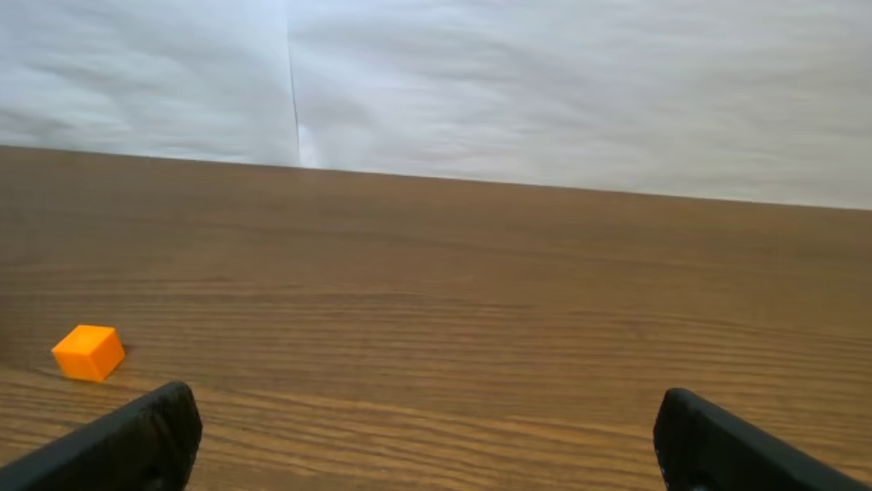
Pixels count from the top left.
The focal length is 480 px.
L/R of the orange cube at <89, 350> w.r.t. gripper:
Left.
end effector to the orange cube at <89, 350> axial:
6.7 inches.
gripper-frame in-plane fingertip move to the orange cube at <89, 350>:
Left: 8.9 inches, then down: 4.8 inches.
